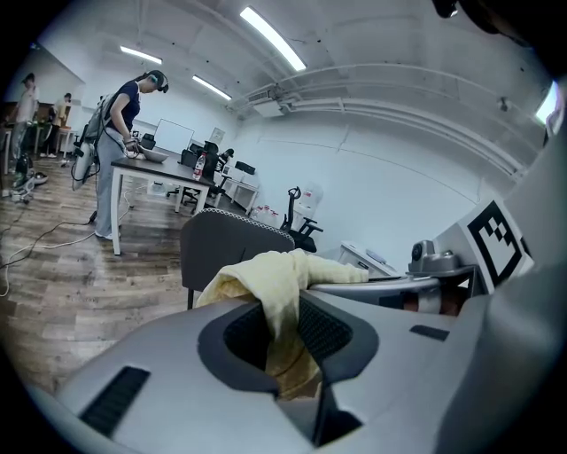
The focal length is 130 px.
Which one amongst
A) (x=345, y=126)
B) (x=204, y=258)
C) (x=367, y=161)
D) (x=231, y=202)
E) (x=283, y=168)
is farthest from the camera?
(x=231, y=202)

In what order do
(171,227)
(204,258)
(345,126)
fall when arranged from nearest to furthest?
(204,258) < (171,227) < (345,126)

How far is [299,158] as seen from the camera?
2.641m

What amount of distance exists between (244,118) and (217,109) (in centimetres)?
110.9

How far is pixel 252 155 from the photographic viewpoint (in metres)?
3.605

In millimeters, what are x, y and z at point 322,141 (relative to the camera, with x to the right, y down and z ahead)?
(778, -1691, 2335)

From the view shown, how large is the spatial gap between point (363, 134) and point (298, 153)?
1.353 m

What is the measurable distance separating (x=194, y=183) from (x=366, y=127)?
2791mm

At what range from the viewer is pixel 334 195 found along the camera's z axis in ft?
7.049

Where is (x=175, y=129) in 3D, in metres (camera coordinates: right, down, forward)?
(-3.303, -2.972, 2.893)

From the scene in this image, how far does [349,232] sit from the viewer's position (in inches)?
77.29

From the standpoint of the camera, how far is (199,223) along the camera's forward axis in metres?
0.323

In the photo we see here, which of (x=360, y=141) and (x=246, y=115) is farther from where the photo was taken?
(x=246, y=115)

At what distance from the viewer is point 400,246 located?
150.1 centimetres

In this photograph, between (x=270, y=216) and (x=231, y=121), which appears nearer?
(x=270, y=216)

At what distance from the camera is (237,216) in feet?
1.108

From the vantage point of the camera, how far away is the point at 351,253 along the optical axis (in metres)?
1.125

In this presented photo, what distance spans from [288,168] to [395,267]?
2670 mm

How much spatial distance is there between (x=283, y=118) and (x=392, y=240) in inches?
148.85

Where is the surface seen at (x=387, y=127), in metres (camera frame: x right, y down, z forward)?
(1.784, -1.709, 1.630)

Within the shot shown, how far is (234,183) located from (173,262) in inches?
82.33

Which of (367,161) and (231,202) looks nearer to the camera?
(367,161)

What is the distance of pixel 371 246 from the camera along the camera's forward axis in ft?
5.740
